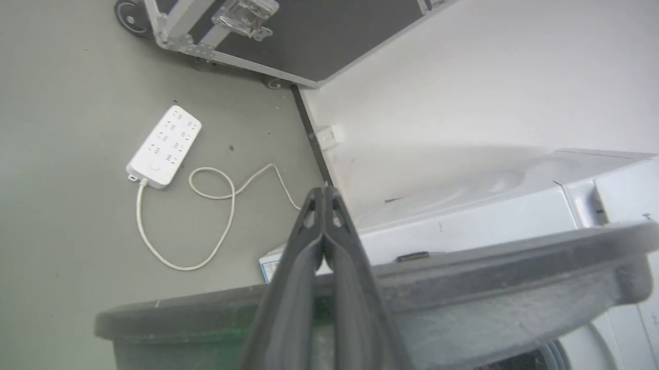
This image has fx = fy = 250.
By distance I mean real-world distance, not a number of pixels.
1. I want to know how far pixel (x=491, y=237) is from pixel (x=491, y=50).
80 cm
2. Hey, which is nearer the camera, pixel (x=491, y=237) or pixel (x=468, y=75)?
Pixel (x=491, y=237)
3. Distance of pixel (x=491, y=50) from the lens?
87 cm
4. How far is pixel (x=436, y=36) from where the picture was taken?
97 cm
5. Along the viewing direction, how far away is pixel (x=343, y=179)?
122 cm
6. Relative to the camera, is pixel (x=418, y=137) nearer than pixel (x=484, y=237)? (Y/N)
N
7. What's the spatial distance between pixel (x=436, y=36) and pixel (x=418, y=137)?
41 cm
